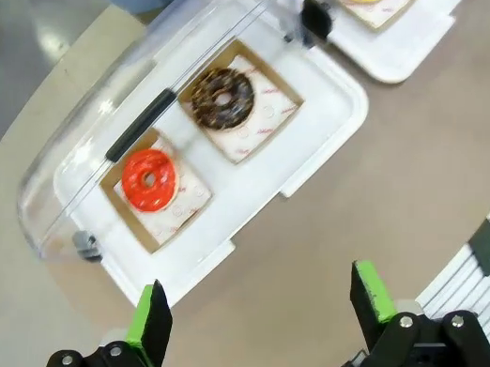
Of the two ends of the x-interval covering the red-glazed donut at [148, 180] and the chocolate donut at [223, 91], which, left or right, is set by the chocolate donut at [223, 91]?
right

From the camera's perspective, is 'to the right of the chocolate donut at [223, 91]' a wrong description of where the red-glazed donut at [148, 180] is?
yes

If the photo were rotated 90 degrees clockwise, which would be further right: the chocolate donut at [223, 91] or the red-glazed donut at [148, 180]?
the chocolate donut

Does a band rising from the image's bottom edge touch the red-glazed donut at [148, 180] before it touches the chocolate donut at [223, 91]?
yes

